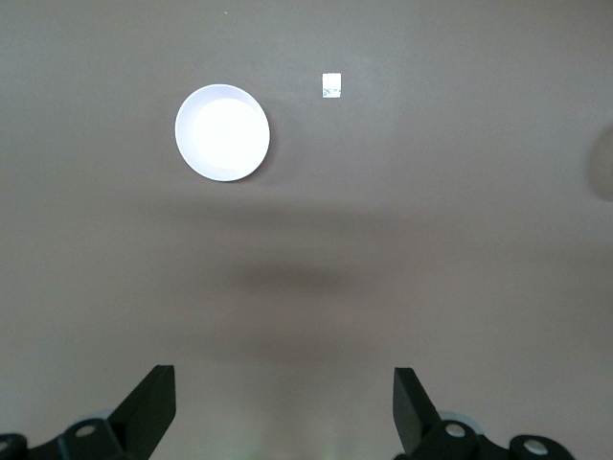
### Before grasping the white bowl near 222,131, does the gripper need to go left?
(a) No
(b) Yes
b

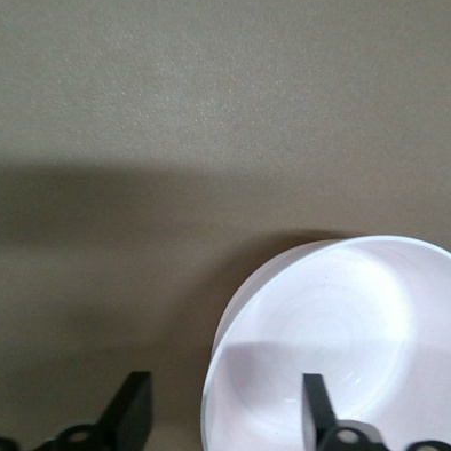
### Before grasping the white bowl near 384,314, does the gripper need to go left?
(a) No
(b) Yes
a

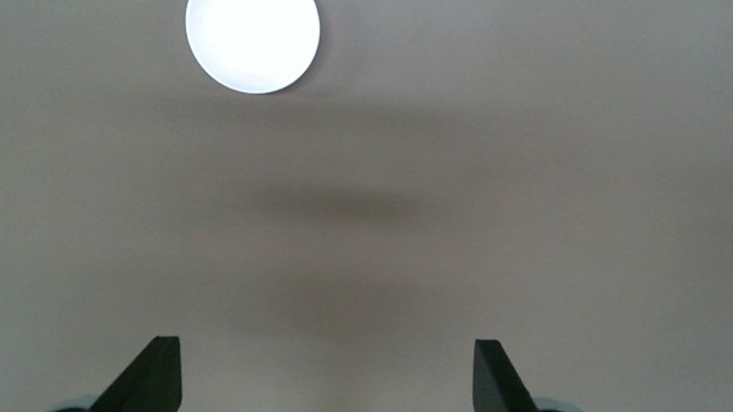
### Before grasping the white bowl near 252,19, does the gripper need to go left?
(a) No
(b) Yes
b

